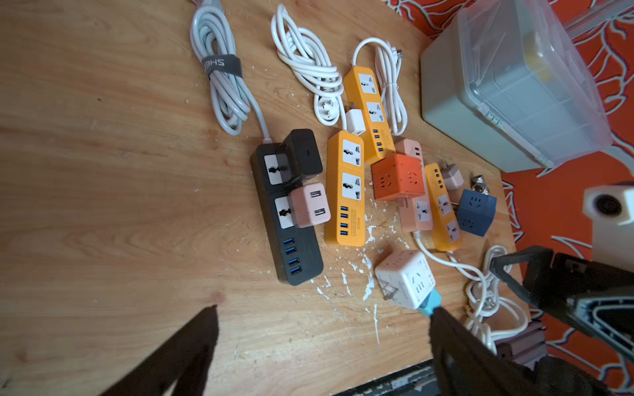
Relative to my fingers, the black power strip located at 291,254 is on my left.
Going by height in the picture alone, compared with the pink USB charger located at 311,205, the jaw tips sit lower.
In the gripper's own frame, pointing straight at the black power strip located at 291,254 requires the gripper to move down.
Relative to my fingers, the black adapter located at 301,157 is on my left.
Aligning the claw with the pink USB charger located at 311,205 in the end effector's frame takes 0.9 cm to the left and 2.6 cm down.
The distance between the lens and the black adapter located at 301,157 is 23.0 cm.
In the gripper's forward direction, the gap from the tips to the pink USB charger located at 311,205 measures 13.5 cm.
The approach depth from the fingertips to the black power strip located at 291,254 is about 13.2 cm.
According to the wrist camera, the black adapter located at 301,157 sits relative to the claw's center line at 1.4 cm up.
